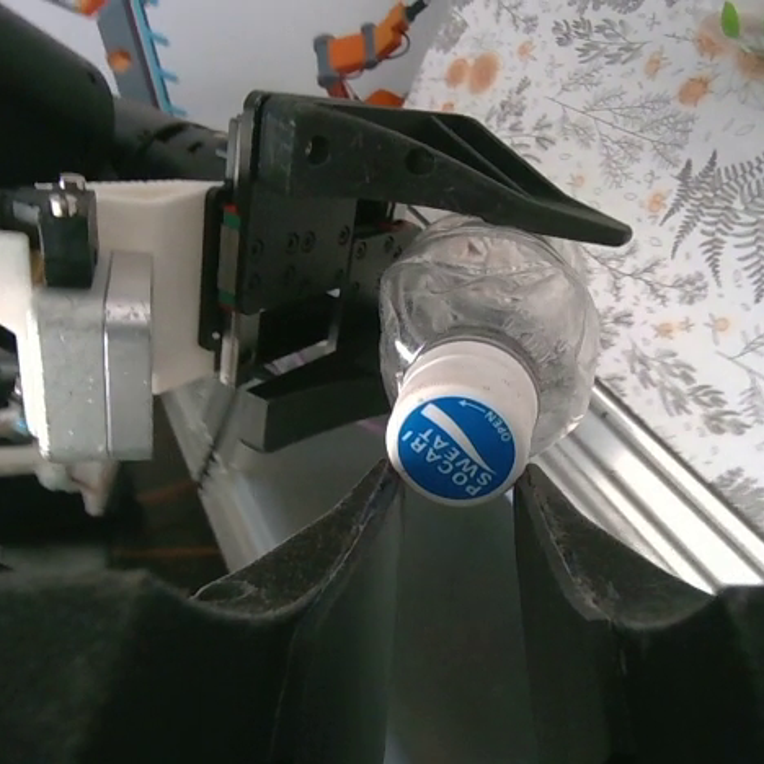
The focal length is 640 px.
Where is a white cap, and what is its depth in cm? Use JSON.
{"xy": [466, 408], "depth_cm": 12.4}
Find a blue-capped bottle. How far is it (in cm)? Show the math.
Position in the image: (487, 306)
Opposite edges: (382, 360), (596, 360)
Size in the image = 596 - 382 = 214 px
Actual size ~ 5.8 cm
Distance from the camera = focal length * actual size / size in the image = 640 * 5.8 / 214 = 17.3 cm
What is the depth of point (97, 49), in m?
0.585
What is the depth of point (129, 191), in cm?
15.7
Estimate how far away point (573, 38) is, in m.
0.543
